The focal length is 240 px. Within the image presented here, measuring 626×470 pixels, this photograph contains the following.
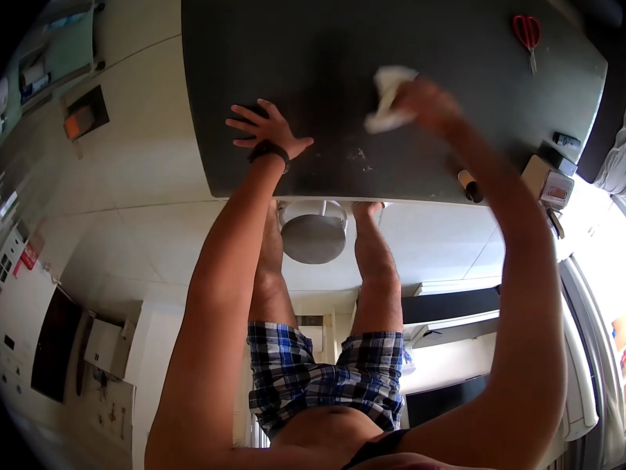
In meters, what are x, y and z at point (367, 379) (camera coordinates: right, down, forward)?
(0.135, 0.379, 0.541)

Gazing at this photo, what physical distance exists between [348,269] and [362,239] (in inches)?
28.80

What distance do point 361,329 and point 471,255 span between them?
1269 millimetres

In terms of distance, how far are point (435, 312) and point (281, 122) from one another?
5.409 feet

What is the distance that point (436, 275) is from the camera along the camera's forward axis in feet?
4.927

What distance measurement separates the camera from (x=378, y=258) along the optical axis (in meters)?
0.735

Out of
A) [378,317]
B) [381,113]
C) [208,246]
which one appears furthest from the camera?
[378,317]

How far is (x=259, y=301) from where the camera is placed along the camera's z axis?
592mm

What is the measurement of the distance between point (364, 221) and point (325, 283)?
0.846 m

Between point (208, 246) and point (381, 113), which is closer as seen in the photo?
point (208, 246)

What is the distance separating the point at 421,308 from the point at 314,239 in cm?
110.1

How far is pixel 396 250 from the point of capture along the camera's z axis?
1497mm

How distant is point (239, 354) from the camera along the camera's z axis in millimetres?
258

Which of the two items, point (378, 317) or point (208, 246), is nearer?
point (208, 246)

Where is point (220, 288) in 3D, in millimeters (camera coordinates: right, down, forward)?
(-112, 63, 270)

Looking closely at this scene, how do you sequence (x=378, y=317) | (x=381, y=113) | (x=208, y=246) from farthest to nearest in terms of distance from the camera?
(x=378, y=317) → (x=381, y=113) → (x=208, y=246)

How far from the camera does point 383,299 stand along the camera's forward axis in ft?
2.020

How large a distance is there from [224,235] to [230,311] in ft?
0.324

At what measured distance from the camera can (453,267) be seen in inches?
57.60

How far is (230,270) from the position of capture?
0.937 feet

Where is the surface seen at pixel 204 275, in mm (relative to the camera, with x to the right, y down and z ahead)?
(-134, 48, 272)

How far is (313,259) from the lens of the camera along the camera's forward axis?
3.506 ft
